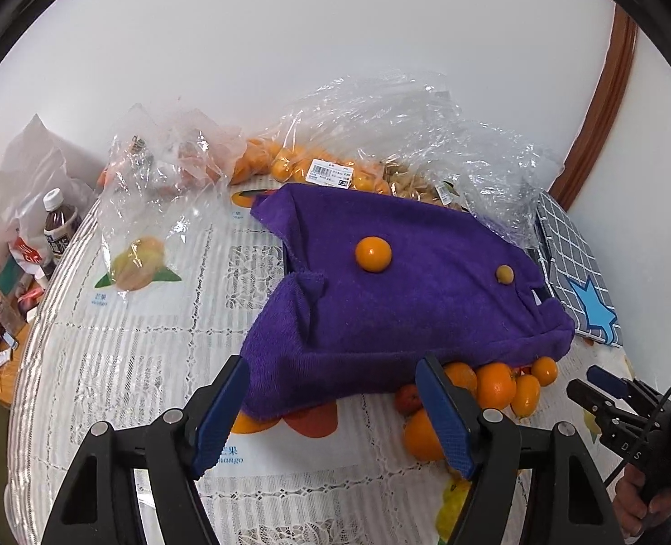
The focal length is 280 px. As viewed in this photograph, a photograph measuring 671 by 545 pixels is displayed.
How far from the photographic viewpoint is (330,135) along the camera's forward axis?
36.3 cm

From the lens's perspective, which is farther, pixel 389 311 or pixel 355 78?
pixel 355 78

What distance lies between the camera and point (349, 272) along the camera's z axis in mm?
264

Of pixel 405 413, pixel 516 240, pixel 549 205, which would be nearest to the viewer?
pixel 405 413

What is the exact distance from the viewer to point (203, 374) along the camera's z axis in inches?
6.59

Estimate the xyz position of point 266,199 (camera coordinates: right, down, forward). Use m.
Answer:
(-0.074, -0.078, 0.286)

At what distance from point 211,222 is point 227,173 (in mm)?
68

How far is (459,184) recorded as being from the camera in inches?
14.49

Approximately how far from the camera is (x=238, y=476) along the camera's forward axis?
127 millimetres

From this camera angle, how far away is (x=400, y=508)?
0.131 meters

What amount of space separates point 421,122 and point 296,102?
7.59 inches

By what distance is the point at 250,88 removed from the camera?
1.133ft

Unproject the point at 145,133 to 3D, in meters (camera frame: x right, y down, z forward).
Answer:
(-0.218, -0.165, 0.237)

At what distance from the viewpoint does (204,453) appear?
0.200 ft

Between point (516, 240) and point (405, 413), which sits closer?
point (405, 413)

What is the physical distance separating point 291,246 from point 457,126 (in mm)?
326

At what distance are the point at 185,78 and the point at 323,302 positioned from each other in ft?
1.304

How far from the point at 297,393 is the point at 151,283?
160 mm

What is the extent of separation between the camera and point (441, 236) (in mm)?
351

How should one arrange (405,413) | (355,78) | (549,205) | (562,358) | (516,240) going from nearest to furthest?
1. (405,413)
2. (562,358)
3. (355,78)
4. (516,240)
5. (549,205)

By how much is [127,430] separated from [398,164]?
1.405 feet

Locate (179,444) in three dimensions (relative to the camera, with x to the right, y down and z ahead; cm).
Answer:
(-4.4, 4.8, 5.8)

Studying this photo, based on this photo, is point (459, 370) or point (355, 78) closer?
point (459, 370)
